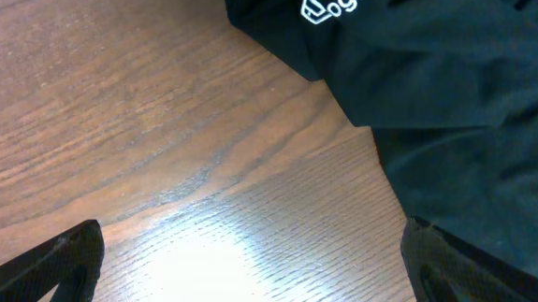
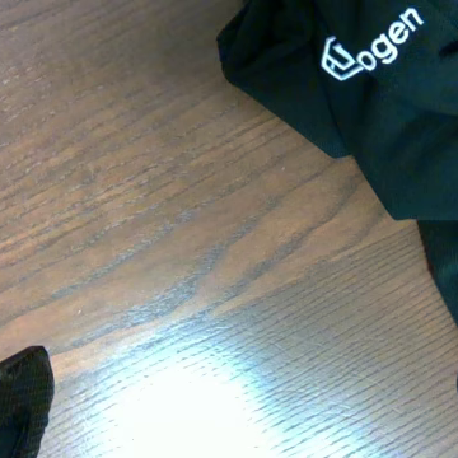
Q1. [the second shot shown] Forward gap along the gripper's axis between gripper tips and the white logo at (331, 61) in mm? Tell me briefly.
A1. Looks like 145 mm.

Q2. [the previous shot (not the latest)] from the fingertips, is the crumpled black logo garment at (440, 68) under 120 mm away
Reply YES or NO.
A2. NO

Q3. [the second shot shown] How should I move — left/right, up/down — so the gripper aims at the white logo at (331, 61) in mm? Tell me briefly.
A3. Correction is 38 mm right and 61 mm up.

